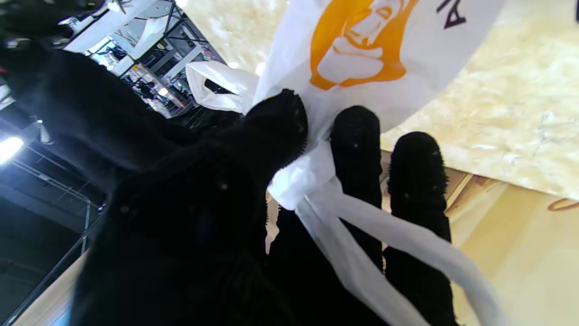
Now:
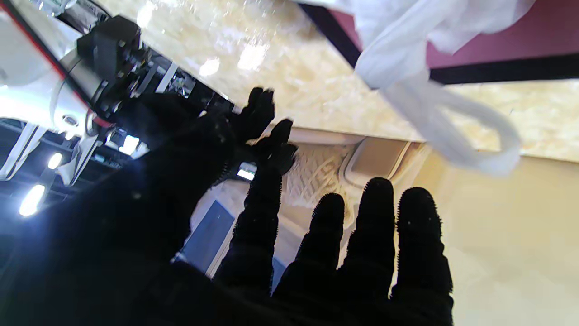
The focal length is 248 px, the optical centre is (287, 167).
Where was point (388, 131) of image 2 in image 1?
[450, 155]
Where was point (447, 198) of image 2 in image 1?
[529, 261]
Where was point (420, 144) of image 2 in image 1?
[486, 179]
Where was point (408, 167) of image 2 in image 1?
[469, 207]
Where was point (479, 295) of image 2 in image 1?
out of view
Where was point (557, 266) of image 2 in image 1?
out of view
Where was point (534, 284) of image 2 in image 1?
out of view
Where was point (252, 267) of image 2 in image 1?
on the gripper
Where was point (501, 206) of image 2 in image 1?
out of view
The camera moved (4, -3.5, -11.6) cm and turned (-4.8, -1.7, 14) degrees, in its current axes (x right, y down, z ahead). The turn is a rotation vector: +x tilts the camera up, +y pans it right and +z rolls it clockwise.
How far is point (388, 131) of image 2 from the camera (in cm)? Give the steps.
In image 1: (450, 155)
Lens distortion: small
Corrected for the turn = (450, 155) rotated by (4.8, 1.7, -14) degrees = (453, 92)
Disparity in x = 453 − 388 = 65 px
Pixels from centre = 453 − 287 = 166 px
Depth = (focal length × move right − pixels from centre × move ahead) / disparity = (248 × 4 − 166 × (-11.6)) / 65 = (992 − (-1925.6)) / 65 = 2917.6 / 65 = 44.9 cm
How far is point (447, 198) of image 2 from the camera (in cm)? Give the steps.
In image 1: (529, 261)
Lens distortion: too large to triangulate
Estimated depth ≈ 37.4 cm
